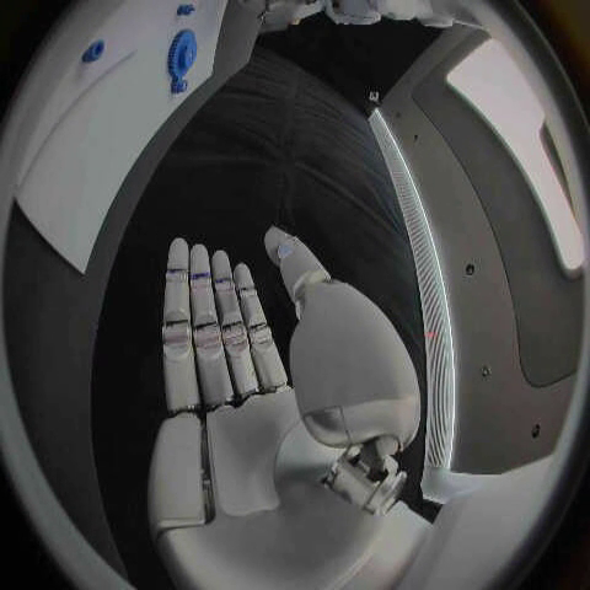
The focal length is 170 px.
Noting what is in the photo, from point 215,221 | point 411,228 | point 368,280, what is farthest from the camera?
point 411,228

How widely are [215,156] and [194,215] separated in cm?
32.6

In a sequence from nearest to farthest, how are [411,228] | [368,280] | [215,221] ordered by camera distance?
[215,221]
[368,280]
[411,228]

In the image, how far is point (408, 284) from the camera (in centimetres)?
99.2

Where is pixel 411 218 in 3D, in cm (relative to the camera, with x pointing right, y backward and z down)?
(109.3, -120.5, -56.3)

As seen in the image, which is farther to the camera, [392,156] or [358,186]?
[392,156]

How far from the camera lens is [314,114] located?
1149mm

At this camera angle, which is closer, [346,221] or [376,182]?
[346,221]

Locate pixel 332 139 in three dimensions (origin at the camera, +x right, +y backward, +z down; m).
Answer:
(0.348, -1.117, -1.037)

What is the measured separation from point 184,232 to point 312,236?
22.15 inches

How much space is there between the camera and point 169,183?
560mm

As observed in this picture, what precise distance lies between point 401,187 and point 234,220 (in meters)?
1.623

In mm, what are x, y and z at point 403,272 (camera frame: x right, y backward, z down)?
(795, -1000, -132)

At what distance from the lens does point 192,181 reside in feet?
1.997

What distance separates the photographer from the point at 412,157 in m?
1.376

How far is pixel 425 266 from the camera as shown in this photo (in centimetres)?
109.7

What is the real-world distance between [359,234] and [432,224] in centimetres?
101.8

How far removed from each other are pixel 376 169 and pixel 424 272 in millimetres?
872

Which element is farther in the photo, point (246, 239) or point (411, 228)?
point (411, 228)

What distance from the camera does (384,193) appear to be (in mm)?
1178

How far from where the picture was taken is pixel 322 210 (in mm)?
840

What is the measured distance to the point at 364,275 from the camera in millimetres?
839

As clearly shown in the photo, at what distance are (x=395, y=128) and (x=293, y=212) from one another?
2.259m
